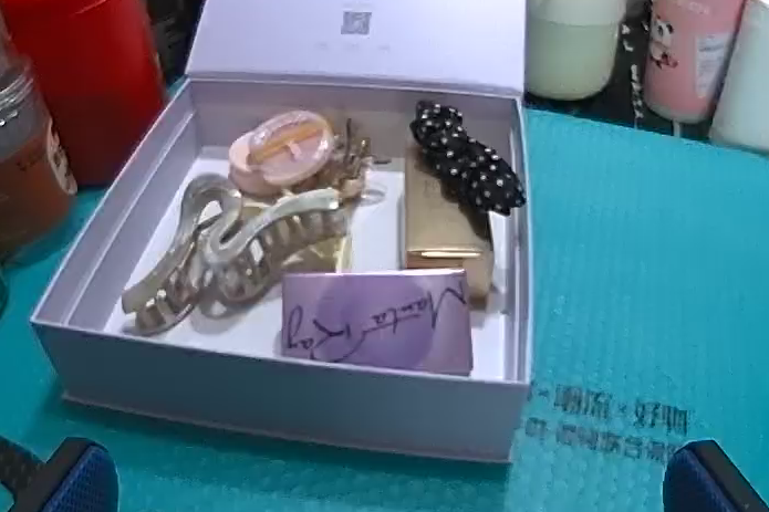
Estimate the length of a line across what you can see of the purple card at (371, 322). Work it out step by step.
Physical size: about 8.8 cm
Endpoints: (283, 322), (470, 322)
Size in pixels = 470 - 283 = 187 px
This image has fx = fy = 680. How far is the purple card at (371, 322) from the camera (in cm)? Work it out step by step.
Distance = focal length * physical size / size in pixels = 680 * 8.8 / 187 = 32.0 cm
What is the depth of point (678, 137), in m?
0.47
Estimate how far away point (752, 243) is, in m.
0.39
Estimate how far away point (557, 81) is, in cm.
50.9
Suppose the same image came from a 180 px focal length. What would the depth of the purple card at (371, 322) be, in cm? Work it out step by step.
Distance = focal length * physical size / size in pixels = 180 * 8.8 / 187 = 8.5 cm
